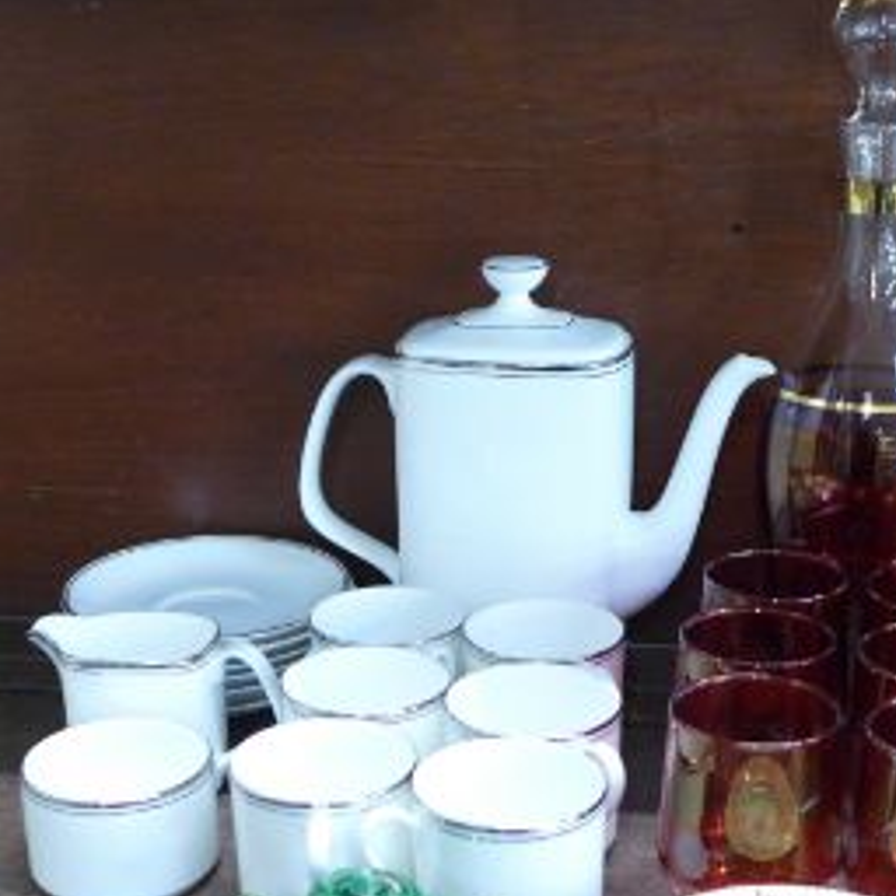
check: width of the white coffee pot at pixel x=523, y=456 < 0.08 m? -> No
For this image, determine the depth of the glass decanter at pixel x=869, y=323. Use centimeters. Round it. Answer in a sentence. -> The camera is separated from the glass decanter at pixel x=869, y=323 by 120 cm.
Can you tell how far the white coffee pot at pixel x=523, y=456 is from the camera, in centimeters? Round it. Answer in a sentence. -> From the lens, the white coffee pot at pixel x=523, y=456 is about 120 cm away.
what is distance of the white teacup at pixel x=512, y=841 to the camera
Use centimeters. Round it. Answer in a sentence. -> The distance from the camera to the white teacup at pixel x=512, y=841 is 100 cm.
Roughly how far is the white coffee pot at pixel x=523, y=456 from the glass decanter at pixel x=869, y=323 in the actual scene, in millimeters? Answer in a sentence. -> The white coffee pot at pixel x=523, y=456 and the glass decanter at pixel x=869, y=323 sit about 168 mm from each other.
